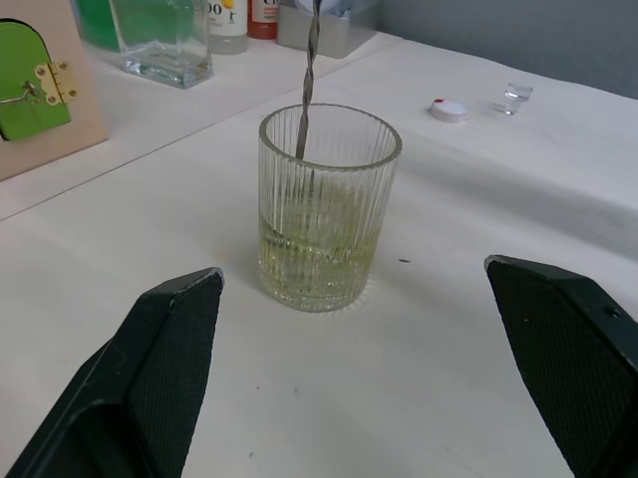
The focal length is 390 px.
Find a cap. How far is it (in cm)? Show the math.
Location: (449, 109)
Endpoints: (430, 105), (465, 117)
Span in pixels = sqrt((465 - 430)**2 + (117 - 105)**2) = 37 px
True span ~ 4.0 cm
Depth = focal length * true span / span in pixels = 390 * 4.0 / 37 = 42.2 cm
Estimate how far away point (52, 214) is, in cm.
26.5
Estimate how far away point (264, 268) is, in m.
0.222
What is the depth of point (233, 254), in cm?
25.0
